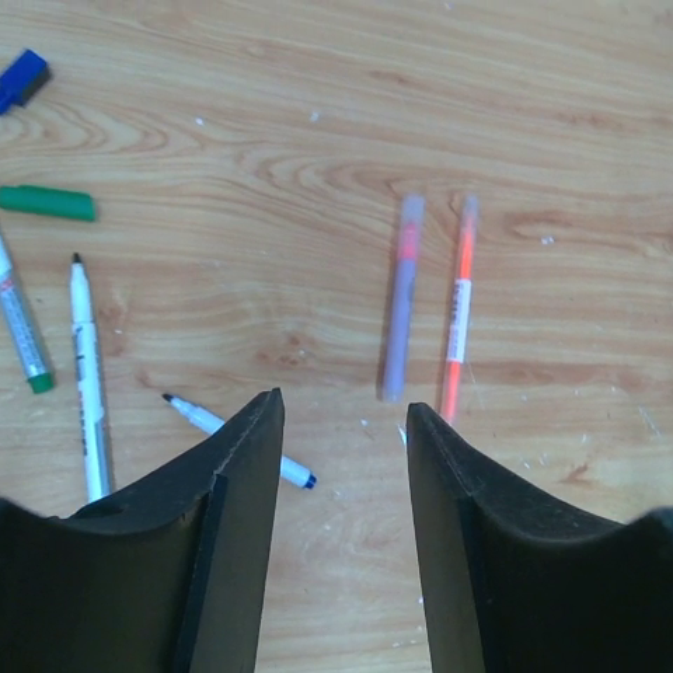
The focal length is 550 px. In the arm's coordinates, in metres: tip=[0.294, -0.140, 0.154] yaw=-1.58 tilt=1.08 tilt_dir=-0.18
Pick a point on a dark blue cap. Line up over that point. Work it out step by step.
Dark blue cap: pixel (18, 79)
Where the gripper would land: (260, 422)
Offset right in the image ≈ -0.125 m
Offset up in the image ≈ 0.154 m
Image right, in the arm's axes = (cos(yaw), sin(yaw)) = (cos(-1.58), sin(-1.58)) = (-0.009, -1.000)
Image up, in the arm's axes = (-sin(yaw), cos(yaw)) = (1.000, -0.009)
Move = offset right × image right + offset up × image up = -0.125 × (-0.009, -1.000) + 0.154 × (1.000, -0.009) = (0.155, 0.124) m
New position = tip + move = (0.294, -0.140) + (0.155, 0.124) = (0.449, -0.016) m
Distance to move = √(0.155² + 0.124²) = 0.198 m
Lined up to begin with (within 0.02 m)? 0.198 ≥ 0.02, so no
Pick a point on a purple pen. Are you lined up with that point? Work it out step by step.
Purple pen: pixel (403, 295)
Where the gripper would land: (260, 422)
Offset right in the image ≈ 0.073 m
Offset up in the image ≈ 0.072 m
Image right, in the arm's axes = (cos(yaw), sin(yaw)) = (cos(-1.58), sin(-1.58)) = (-0.009, -1.000)
Image up, in the arm's axes = (-sin(yaw), cos(yaw)) = (1.000, -0.009)
Move = offset right × image right + offset up × image up = 0.073 × (-0.009, -1.000) + 0.072 × (1.000, -0.009) = (0.071, -0.074) m
New position = tip + move = (0.294, -0.140) + (0.071, -0.074) = (0.365, -0.214) m
Distance to move = √(0.071² + (-0.074)²) = 0.103 m
Lined up (within 0.02 m)? 0.103 ≥ 0.02, so no
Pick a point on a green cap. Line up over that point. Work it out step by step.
Green cap: pixel (46, 204)
Where the gripper would land: (260, 422)
Offset right in the image ≈ -0.108 m
Offset up in the image ≈ 0.097 m
Image right, in the arm's axes = (cos(yaw), sin(yaw)) = (cos(-1.58), sin(-1.58)) = (-0.009, -1.000)
Image up, in the arm's axes = (-sin(yaw), cos(yaw)) = (1.000, -0.009)
Move = offset right × image right + offset up × image up = -0.108 × (-0.009, -1.000) + 0.097 × (1.000, -0.009) = (0.098, 0.107) m
New position = tip + move = (0.294, -0.140) + (0.098, 0.107) = (0.392, -0.033) m
Distance to move = √(0.098² + 0.107²) = 0.145 m
Lined up to begin with (within 0.02 m)? 0.145 ≥ 0.02, so no
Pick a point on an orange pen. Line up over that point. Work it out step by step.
Orange pen: pixel (456, 310)
Where the gripper would land: (260, 422)
Offset right in the image ≈ 0.109 m
Offset up in the image ≈ 0.067 m
Image right, in the arm's axes = (cos(yaw), sin(yaw)) = (cos(-1.58), sin(-1.58)) = (-0.009, -1.000)
Image up, in the arm's axes = (-sin(yaw), cos(yaw)) = (1.000, -0.009)
Move = offset right × image right + offset up × image up = 0.109 × (-0.009, -1.000) + 0.067 × (1.000, -0.009) = (0.066, -0.110) m
New position = tip + move = (0.294, -0.140) + (0.066, -0.110) = (0.360, -0.250) m
Distance to move = √(0.066² + (-0.110)²) = 0.128 m
Lined up to begin with (within 0.02 m)? 0.128 ≥ 0.02, so no
